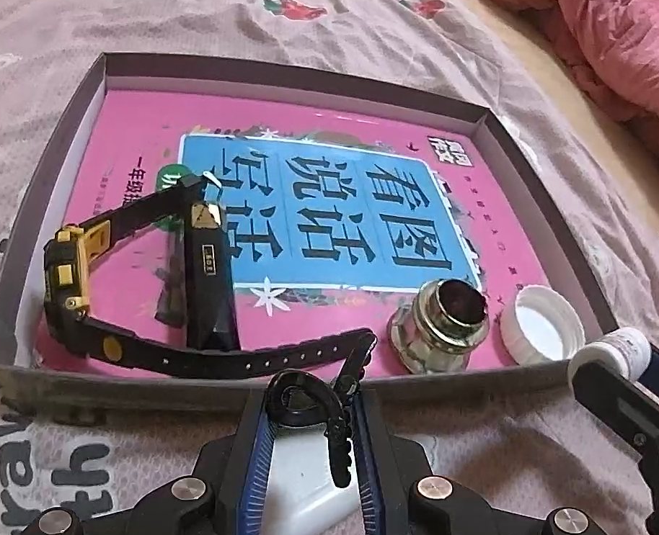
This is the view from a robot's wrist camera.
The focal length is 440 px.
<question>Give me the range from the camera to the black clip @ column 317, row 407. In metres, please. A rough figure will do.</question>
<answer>Estimated at 0.12 m.</answer>
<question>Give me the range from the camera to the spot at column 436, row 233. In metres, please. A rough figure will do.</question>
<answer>Estimated at 0.26 m.</answer>
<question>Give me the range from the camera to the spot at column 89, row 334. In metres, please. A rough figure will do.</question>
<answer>Estimated at 0.14 m.</answer>
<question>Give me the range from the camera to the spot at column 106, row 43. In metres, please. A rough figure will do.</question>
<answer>Estimated at 0.30 m.</answer>
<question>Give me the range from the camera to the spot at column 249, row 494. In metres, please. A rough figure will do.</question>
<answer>Estimated at 0.08 m.</answer>
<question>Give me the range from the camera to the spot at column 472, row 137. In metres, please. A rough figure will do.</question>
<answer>Estimated at 0.35 m.</answer>
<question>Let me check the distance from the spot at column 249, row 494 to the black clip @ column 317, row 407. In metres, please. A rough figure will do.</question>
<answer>About 0.04 m.</answer>
